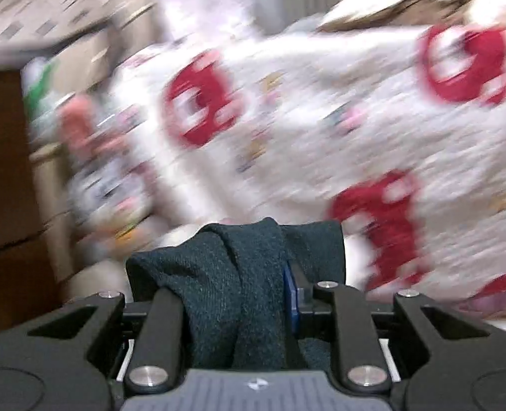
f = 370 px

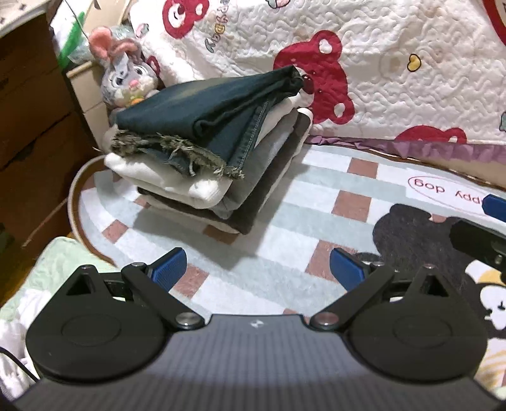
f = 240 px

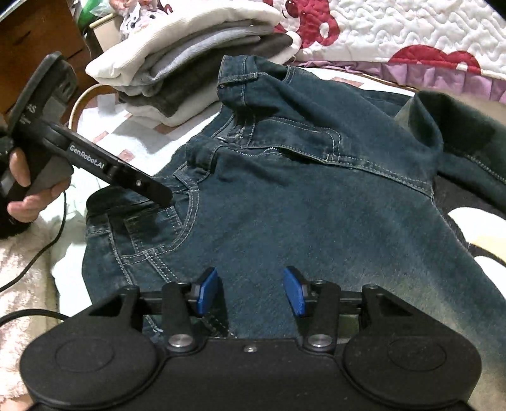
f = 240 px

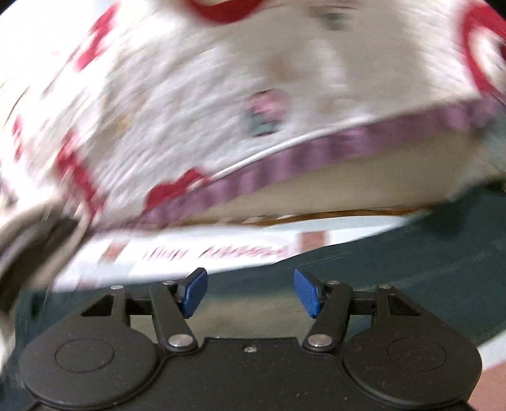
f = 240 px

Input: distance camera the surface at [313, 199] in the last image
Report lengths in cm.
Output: 37.4 cm
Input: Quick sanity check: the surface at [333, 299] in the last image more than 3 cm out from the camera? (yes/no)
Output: yes
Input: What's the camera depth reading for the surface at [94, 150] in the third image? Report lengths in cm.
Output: 14.0 cm
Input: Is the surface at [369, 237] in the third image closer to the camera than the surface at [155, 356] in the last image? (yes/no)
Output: no
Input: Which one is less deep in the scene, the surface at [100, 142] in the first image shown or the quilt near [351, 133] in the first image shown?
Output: the quilt near [351, 133] in the first image shown
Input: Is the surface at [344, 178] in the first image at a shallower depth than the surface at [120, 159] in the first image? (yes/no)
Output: yes
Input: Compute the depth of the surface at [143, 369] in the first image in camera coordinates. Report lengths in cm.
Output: 6.4 cm
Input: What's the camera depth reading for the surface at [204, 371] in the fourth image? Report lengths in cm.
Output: 4.6 cm
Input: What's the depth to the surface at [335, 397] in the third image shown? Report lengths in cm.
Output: 3.9 cm
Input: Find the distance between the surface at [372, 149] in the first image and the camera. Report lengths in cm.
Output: 71.2 cm
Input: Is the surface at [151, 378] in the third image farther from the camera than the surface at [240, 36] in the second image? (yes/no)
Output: no
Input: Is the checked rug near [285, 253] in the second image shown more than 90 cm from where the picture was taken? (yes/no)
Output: no
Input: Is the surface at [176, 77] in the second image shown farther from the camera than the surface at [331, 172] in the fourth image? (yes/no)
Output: yes
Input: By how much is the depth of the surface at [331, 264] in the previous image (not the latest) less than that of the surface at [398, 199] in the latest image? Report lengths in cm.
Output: 18.1 cm
